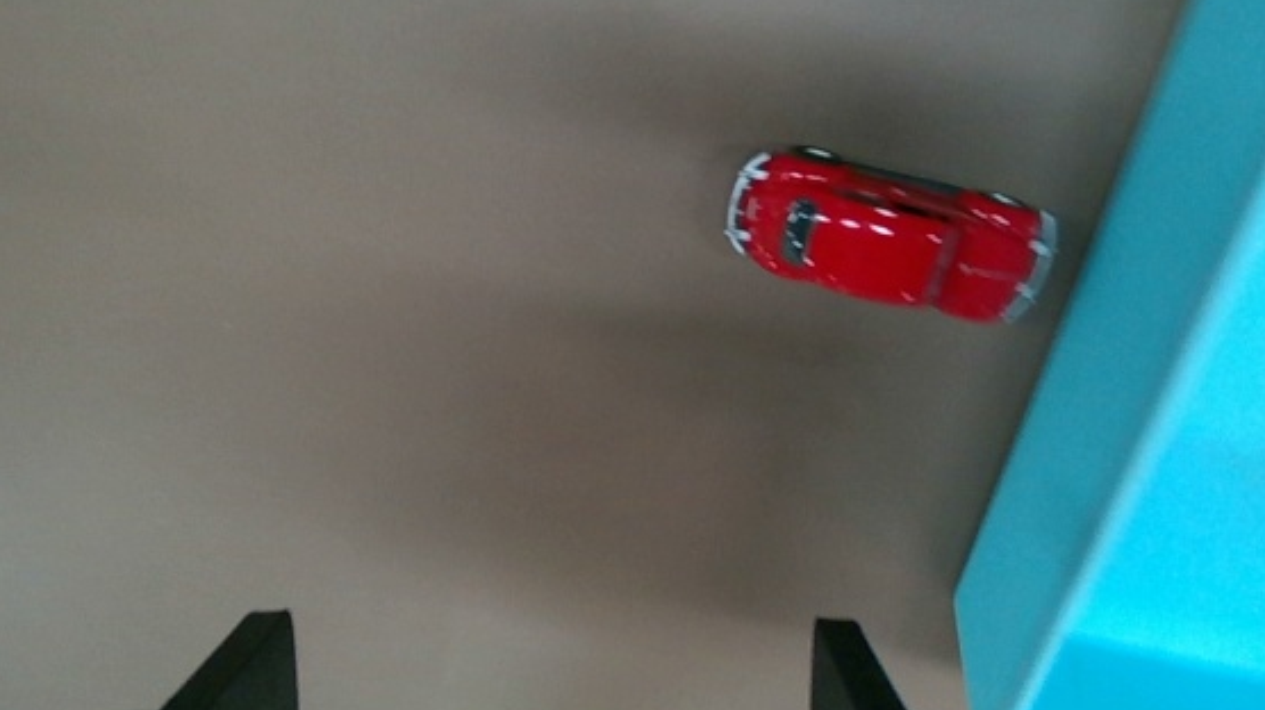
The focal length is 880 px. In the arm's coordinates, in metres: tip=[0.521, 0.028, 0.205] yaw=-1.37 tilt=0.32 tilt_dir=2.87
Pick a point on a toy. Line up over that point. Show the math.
Toy: at (858, 230)
Spot straight below the gripper: (663, 268)
Error right in the image ≈ 0.070 m
Error up in the image ≈ 0.031 m
Image right, in the arm's axes = (cos(yaw), sin(yaw)) = (cos(-1.37), sin(-1.37)) = (0.199, -0.980)
Image up, in the arm's axes = (-sin(yaw), cos(yaw)) = (0.980, 0.199)
Move = error right * image right + error up * image up = 0.070 * (0.199, -0.980) + 0.031 * (0.980, 0.199) = (0.044, -0.062) m
Goal = tip + move = (0.521, 0.028) + (0.044, -0.062) = (0.565, -0.034) m
Distance to move = sqrt(0.044^2 + (-0.062)^2) = 0.076 m
Lined up already (within 0.02 m)? 0.076 >= 0.02, so no
